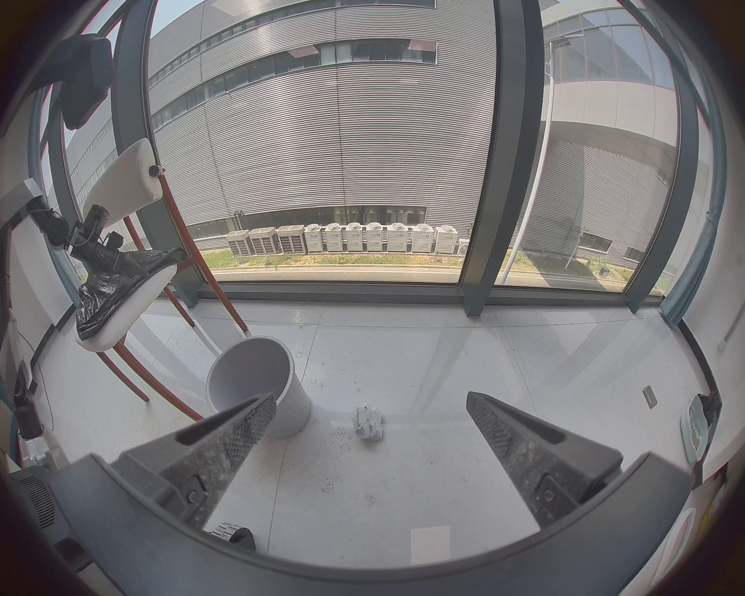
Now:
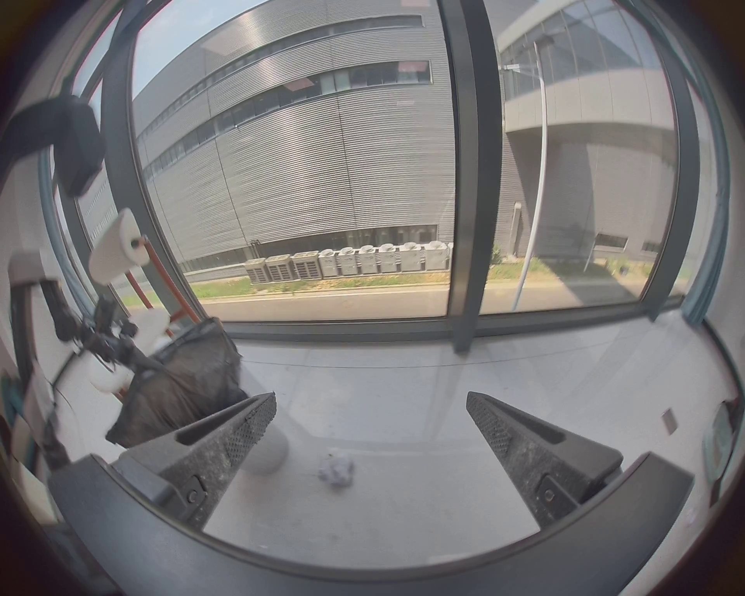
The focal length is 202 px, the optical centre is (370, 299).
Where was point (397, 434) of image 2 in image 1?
[411, 391]
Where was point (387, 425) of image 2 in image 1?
[399, 383]
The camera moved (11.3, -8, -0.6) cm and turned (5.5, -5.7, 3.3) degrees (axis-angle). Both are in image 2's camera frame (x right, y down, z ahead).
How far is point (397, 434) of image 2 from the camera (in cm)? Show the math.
Match in image 1: (411, 391)
Lens distortion: too large to triangulate
Depth by eye ~ 54.0 cm
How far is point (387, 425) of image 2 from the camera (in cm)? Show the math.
Match in image 1: (399, 383)
Lens distortion: too large to triangulate
Depth by eye ~ 56.6 cm
